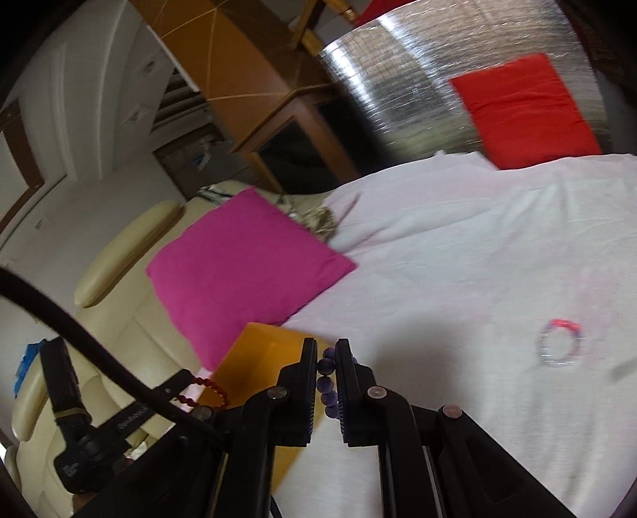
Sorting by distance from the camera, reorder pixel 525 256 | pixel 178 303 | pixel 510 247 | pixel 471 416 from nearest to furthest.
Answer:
pixel 471 416
pixel 525 256
pixel 510 247
pixel 178 303

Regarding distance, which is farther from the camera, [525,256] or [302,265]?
[302,265]

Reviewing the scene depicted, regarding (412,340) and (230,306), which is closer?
(412,340)

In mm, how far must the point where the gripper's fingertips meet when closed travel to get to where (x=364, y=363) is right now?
177

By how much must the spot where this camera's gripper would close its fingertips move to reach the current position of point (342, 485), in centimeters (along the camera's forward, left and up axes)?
(4.5, -1.8, -16.1)

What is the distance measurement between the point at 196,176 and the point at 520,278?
4926 millimetres

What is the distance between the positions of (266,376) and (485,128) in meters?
0.83

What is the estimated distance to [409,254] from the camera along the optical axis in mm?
419

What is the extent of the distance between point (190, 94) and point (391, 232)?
4.31 metres

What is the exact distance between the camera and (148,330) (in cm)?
50.0

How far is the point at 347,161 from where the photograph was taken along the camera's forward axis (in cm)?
79.3

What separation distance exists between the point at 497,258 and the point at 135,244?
90.2cm

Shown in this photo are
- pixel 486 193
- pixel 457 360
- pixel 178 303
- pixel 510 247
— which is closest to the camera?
pixel 457 360

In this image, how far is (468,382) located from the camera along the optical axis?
19.0 cm

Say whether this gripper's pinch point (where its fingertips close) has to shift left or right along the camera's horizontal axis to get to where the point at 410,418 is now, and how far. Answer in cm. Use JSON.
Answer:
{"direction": "right", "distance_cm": 2.5}

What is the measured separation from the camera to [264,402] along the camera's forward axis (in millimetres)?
70

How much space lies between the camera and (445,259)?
13.48 inches

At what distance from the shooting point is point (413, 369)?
240 millimetres

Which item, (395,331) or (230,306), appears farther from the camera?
(230,306)

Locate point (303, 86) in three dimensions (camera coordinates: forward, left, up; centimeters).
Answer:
(68.4, 6.8, 71.2)

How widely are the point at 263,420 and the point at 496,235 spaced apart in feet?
1.29

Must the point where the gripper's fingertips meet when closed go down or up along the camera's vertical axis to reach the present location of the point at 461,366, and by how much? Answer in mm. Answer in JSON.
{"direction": "down", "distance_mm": 49}

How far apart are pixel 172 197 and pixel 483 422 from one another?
471.0 centimetres

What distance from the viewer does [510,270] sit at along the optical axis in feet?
0.80

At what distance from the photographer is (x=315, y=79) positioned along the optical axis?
0.72 m

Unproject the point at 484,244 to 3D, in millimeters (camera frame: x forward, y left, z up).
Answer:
(308, -244, 55)

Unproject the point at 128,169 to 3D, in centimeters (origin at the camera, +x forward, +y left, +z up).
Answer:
(292.8, 339.1, 195.9)
